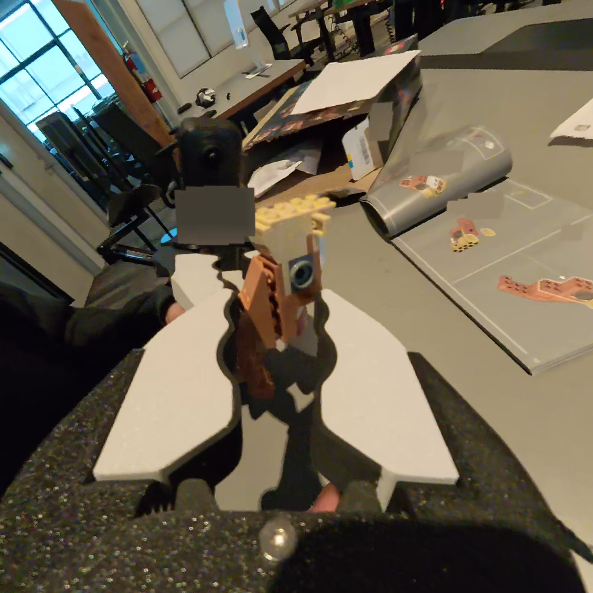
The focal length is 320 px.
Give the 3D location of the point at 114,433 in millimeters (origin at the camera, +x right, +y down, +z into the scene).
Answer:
(-39, 30, 65)

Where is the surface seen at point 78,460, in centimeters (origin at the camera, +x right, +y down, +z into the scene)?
(-4.4, 3.3, 5.9)

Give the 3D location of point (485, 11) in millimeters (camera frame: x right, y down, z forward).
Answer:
(1302, -1969, 2502)

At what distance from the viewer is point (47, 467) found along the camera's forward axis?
57 mm

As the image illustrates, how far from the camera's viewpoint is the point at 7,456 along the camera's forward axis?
0.660ft

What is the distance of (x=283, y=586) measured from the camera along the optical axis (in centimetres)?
4.2

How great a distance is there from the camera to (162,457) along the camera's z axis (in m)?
0.061

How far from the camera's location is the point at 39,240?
2700 millimetres

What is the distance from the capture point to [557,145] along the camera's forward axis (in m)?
0.352

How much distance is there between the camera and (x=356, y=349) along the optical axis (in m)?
0.094

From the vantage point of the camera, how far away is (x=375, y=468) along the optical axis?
63 mm

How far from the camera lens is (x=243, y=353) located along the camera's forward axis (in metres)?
0.150

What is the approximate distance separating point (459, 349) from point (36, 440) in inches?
12.67

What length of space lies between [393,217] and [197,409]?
1.000 feet
